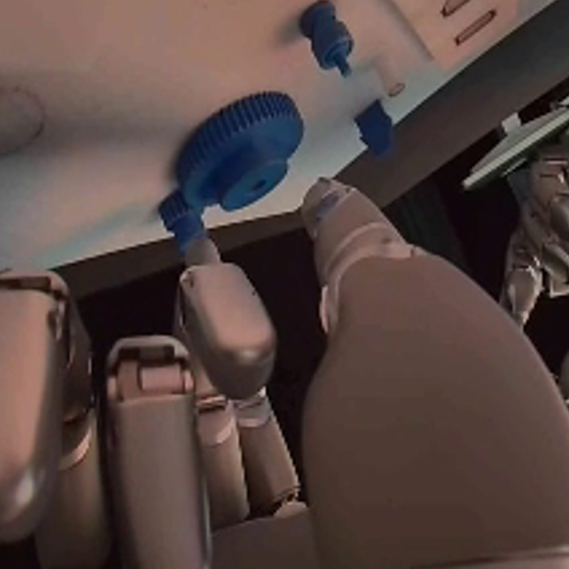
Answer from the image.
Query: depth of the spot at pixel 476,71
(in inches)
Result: That's 9.5 inches.
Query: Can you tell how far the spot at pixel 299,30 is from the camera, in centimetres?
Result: I'd say 11.6 centimetres.
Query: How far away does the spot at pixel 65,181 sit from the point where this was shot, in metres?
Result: Depth: 0.114 metres.
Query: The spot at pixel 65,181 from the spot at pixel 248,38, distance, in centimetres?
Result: Just about 7.4 centimetres.
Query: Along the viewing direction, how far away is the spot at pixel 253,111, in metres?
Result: The depth is 0.137 metres.
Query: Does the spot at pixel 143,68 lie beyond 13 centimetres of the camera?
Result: No.
